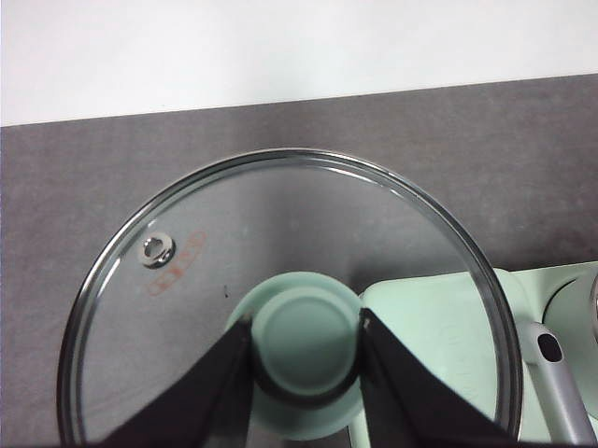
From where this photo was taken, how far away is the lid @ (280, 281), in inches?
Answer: Roughly 4.8 inches
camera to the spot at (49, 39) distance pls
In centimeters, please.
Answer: Roughly 50.0 centimeters
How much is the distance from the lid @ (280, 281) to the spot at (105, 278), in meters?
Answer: Roughly 0.071 meters
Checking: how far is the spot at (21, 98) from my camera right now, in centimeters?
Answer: Roughly 56.4 centimeters
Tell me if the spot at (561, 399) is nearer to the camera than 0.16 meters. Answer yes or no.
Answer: No
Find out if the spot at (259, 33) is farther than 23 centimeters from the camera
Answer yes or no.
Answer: Yes
